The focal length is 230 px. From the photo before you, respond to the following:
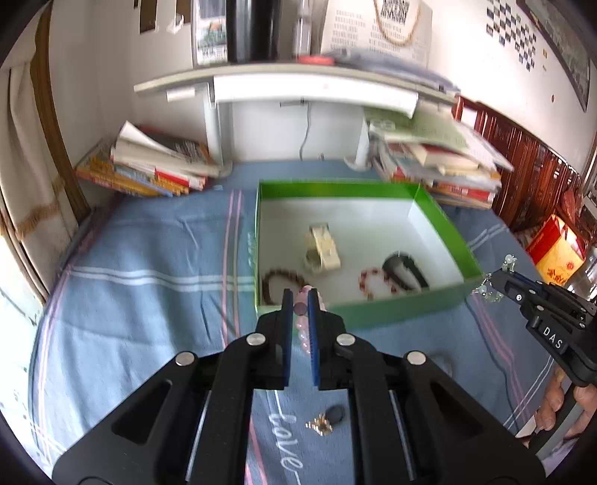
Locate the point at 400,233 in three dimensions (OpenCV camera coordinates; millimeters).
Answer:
(176, -5, 370)

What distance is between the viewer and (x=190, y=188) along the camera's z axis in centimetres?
41.1

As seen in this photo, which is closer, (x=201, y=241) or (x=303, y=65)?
(x=303, y=65)

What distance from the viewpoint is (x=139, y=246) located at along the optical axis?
31.4cm

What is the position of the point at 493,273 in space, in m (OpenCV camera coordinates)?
(0.187, 0.035, 0.159)

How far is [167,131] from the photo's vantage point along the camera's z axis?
44.6 centimetres

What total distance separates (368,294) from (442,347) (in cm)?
12.7

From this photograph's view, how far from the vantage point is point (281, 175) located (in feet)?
1.663

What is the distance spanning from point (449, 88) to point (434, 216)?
0.222 metres

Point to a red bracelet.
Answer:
[373,280]

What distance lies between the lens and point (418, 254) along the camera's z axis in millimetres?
338

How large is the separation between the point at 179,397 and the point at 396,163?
0.492 m

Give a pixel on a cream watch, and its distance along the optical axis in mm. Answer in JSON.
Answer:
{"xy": [321, 249], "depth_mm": 262}

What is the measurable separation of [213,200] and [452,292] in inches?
15.79

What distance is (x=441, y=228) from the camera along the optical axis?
306 mm

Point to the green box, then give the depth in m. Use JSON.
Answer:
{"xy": [440, 220], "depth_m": 0.307}

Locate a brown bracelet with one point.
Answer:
(278, 283)

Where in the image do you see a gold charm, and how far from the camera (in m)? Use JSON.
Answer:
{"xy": [319, 426], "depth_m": 0.166}

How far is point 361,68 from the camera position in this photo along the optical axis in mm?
244

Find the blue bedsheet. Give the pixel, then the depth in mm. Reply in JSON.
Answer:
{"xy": [149, 298], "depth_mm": 249}

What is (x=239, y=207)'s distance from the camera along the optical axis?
0.393m

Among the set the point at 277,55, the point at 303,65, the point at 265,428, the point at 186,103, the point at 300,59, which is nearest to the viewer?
the point at 265,428

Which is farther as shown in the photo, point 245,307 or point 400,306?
point 245,307
